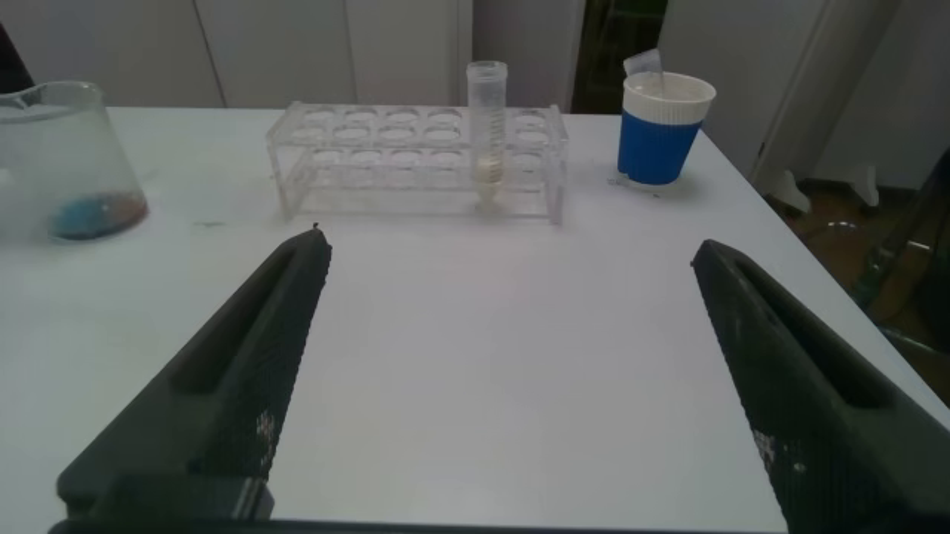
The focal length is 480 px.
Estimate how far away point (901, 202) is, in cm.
174.3
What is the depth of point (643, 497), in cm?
23.4
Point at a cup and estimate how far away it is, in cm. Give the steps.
Pixel: (668, 101)
Edges: (661, 185), (670, 73)
Size in the image = √((670 − 661)² + (185 − 73)²) = 112 px
Physical size ≈ 10.1 cm
Depth = focal length × physical size / size in the image = 480 × 10.1 / 112 = 43.3 cm
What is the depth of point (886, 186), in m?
1.791
